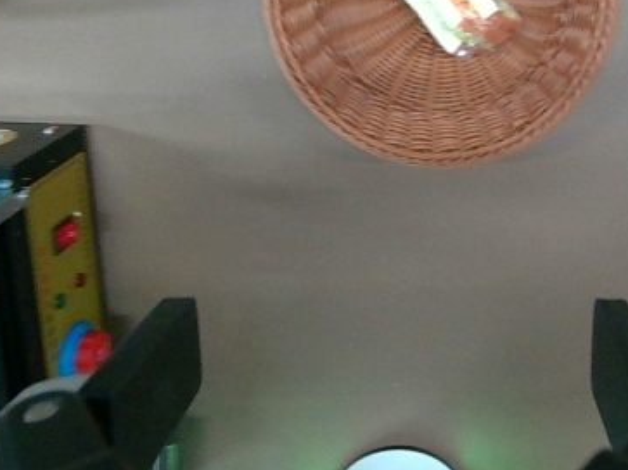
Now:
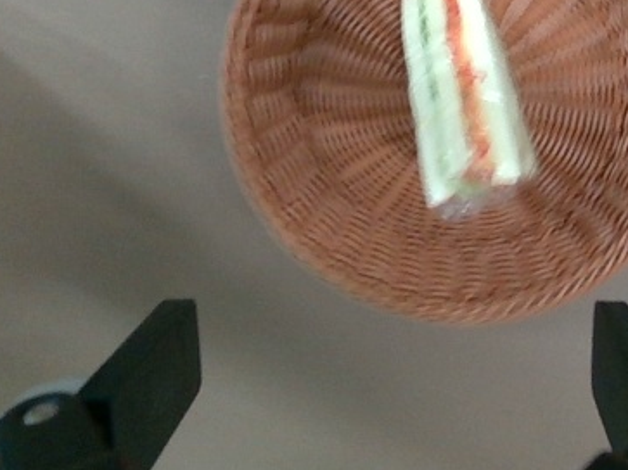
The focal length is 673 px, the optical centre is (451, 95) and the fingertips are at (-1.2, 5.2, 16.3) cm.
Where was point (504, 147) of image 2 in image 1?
out of view
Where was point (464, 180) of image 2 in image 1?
[463, 28]
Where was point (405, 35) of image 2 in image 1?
out of view
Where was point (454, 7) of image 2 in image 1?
out of view
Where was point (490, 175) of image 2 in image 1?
[479, 18]
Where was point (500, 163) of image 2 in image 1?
[483, 8]
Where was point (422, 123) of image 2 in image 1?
[421, 9]
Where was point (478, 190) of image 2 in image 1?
[476, 30]
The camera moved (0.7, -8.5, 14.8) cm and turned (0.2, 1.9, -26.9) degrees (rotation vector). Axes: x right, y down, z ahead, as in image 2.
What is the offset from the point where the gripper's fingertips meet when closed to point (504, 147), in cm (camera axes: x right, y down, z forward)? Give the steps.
Same point in image 1: out of view, so can't triangulate
Depth by eye ≈ 34.4 cm
Right of the camera = (x - centre x) × depth / focal length = (504 - 451) × 34.4 / 673 = 2.7 cm
Down from the camera = (y - centre y) × depth / focal length = (147 - 95) × 34.4 / 673 = 2.7 cm
Offset = (right, down, depth) - fingertips = (2.7, 2.7, 34.4) - (-1.2, 5.2, 16.3) = (3.9, -2.5, 18.1) cm
Would the fingertips close on that exact spot? no
